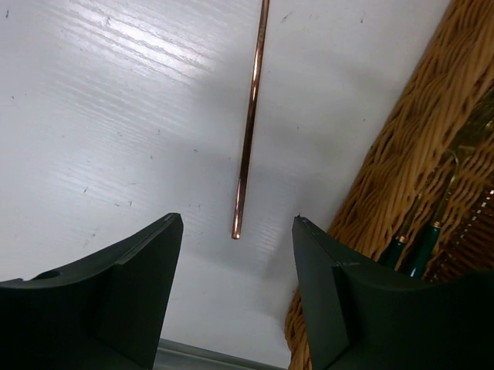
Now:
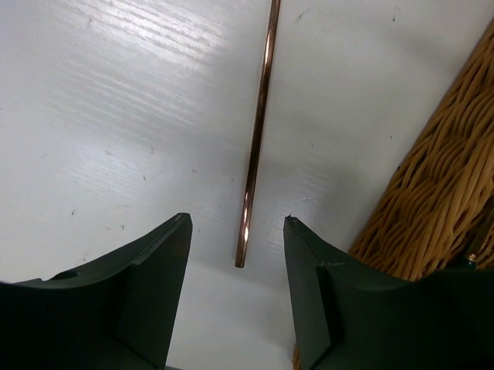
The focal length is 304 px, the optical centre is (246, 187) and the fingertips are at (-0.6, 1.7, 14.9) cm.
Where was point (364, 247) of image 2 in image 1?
[344, 218]
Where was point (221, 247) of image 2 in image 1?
[218, 221]
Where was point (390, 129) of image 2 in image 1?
[362, 113]
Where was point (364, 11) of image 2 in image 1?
[337, 13]
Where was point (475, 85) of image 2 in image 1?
[428, 75]
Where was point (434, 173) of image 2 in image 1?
[399, 147]
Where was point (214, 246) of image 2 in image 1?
[212, 221]
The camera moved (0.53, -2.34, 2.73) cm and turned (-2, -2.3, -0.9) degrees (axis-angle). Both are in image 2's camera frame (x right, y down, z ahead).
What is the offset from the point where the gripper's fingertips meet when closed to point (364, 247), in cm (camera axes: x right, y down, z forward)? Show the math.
Same point in image 1: (344, 218)
Lens distortion: small
Corrected for the turn = (344, 218) rotated by (2, 2.3, 0.9) degrees = (357, 209)
Disparity in y = 209 − 247 = -38 px
Pixels from centre = 209 − 187 = 22 px
Depth = (focal length × move down − pixels from centre × move ahead) ÷ disparity = (304 × (-2.34) − 22 × 2.73) ÷ (-38) = (-711.36 − 60.06) ÷ (-38) = -771.42 ÷ (-38) = 20.3 cm
Right of the camera = (x − centre x) × depth ÷ focal length = (364 − 246) × 20.3 ÷ 304 = 7.9 cm
Down from the camera = (y − centre y) × depth ÷ focal length = (247 − 187) × 20.3 ÷ 304 = 4.0 cm
Offset = (right, down, depth) − fingertips = (7.9, 4.0, 20.3) − (-0.6, 1.7, 14.9) = (8.5, 2.3, 5.4) cm
Would the fingertips close on that exact spot? no
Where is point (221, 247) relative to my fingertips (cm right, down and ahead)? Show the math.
Same point in image 1: (218, 221)
Lens distortion: small
Corrected for the turn = (218, 221) rotated by (2, 2.3, 0.9) degrees = (230, 210)
Disparity in y = 210 − 247 = -37 px
Pixels from centre = 210 − 187 = 23 px
Depth = (focal length × move down − pixels from centre × move ahead) ÷ disparity = (304 × (-2.34) − 23 × 2.73) ÷ (-37) = (-711.36 − 62.79) ÷ (-37) = -774.15 ÷ (-37) = 20.9 cm
Right of the camera = (x − centre x) × depth ÷ focal length = (221 − 246) × 20.9 ÷ 304 = -1.7 cm
Down from the camera = (y − centre y) × depth ÷ focal length = (247 − 187) × 20.9 ÷ 304 = 4.1 cm
Offset = (right, down, depth) − fingertips = (-1.7, 4.1, 20.9) − (-0.6, 1.7, 14.9) = (-1.1, 2.4, 6.0) cm
Would the fingertips close on that exact spot? no
